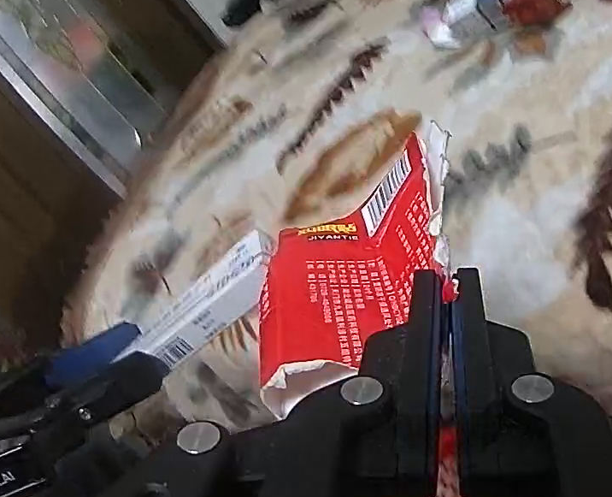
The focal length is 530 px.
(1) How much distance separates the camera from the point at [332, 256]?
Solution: approx. 16.9 cm
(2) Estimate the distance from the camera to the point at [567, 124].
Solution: approx. 30.8 cm
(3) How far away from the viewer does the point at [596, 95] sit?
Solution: approx. 30.3 cm
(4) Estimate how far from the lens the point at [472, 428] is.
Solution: approx. 7.8 cm
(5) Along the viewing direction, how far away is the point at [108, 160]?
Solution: approx. 129.6 cm
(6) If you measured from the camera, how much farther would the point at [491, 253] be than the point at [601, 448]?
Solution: approx. 24.0 cm
